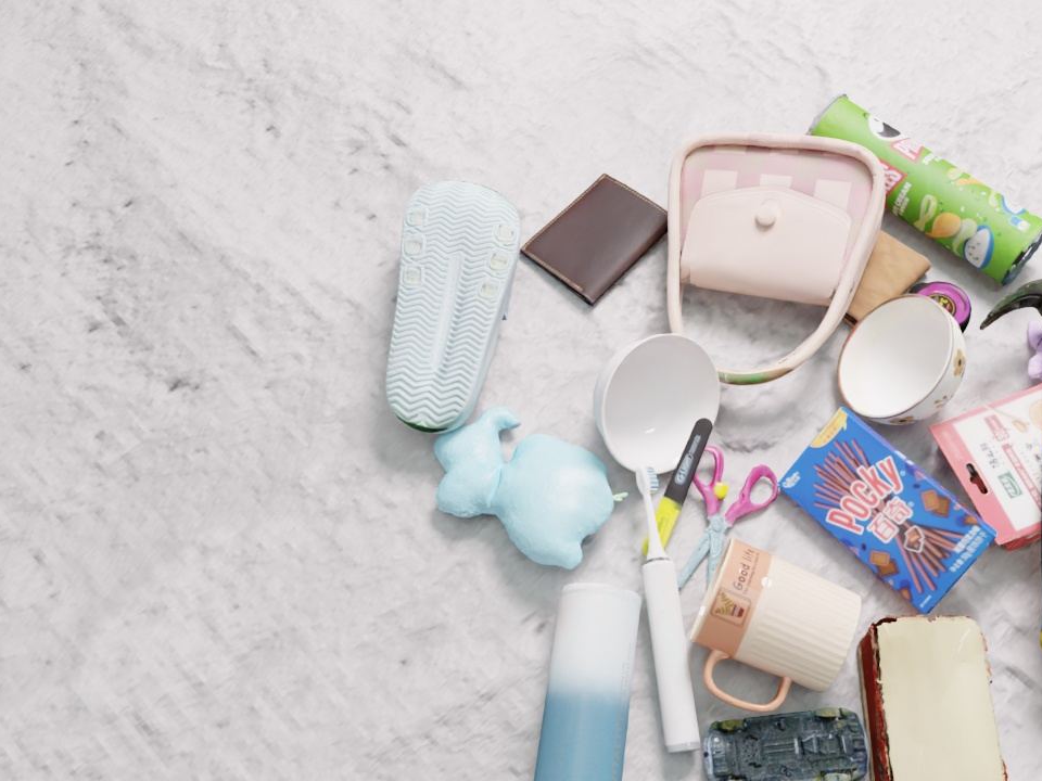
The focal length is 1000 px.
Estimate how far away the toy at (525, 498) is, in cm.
81.2
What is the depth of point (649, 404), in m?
0.800
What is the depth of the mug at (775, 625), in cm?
74.3
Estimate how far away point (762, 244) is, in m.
0.839
